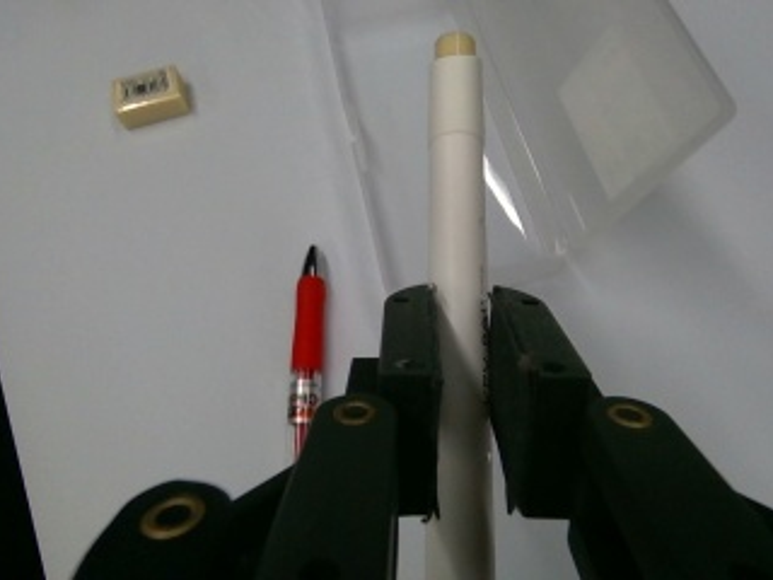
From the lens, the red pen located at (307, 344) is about eight inches away.
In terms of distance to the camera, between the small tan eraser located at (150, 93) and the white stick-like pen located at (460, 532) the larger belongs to the small tan eraser.
